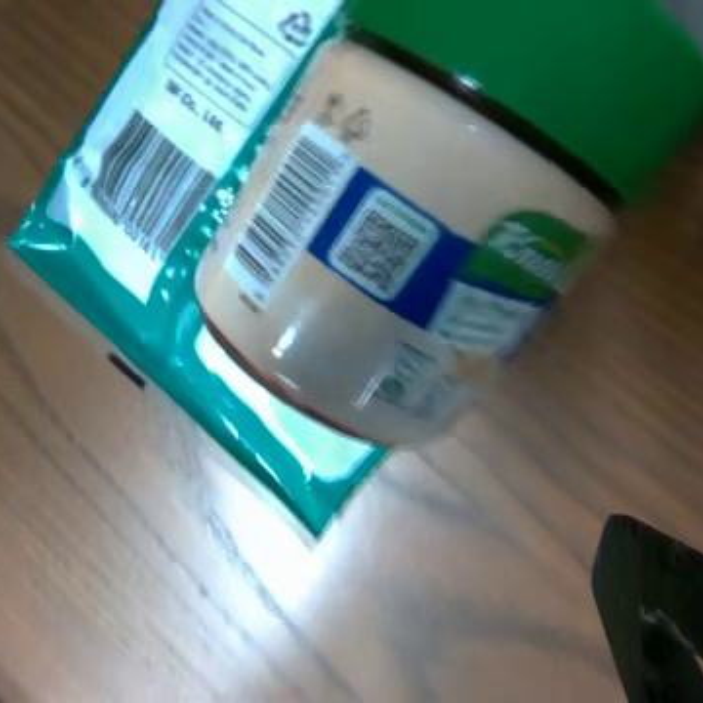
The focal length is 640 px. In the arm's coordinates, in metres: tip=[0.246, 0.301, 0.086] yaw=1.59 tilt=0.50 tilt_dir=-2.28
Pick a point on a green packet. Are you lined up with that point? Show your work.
Green packet: pixel (163, 235)
Where the gripper would land: (385, 444)
Error right in the image ≈ -0.065 m
Error up in the image ≈ 0.058 m
Image right, in the arm's axes = (cos(yaw), sin(yaw)) = (cos(1.59), sin(1.59)) = (-0.019, 1.000)
Image up, in the arm's axes = (-sin(yaw), cos(yaw)) = (-1.000, -0.019)
Move = error right × image right + error up × image up = -0.065 × (-0.019, 1.000) + 0.058 × (-1.000, -0.019) = (-0.057, -0.066) m
Target = tip + move = (0.246, 0.301) + (-0.057, -0.066) = (0.189, 0.235) m
Length of the move = √((-0.057)² + (-0.066)²) = 0.087 m
Lined up (within 0.02 m)? 0.087 ≥ 0.02, so no
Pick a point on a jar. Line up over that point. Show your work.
Jar: pixel (426, 256)
Where the gripper would land: (385, 444)
Error right in the image ≈ 0.019 m
Error up in the image ≈ 0.050 m
Image right, in the arm's axes = (cos(yaw), sin(yaw)) = (cos(1.59), sin(1.59)) = (-0.019, 1.000)
Image up, in the arm's axes = (-sin(yaw), cos(yaw)) = (-1.000, -0.019)
Move = error right × image right + error up × image up = 0.019 × (-0.019, 1.000) + 0.050 × (-1.000, -0.019) = (-0.050, 0.018) m
Target = tip + move = (0.246, 0.301) + (-0.050, 0.018) = (0.196, 0.319) m
Length of the move = √((-0.050)² + 0.018²) = 0.053 m
Lined up before moving (within 0.02 m)? 0.053 ≥ 0.02, so no
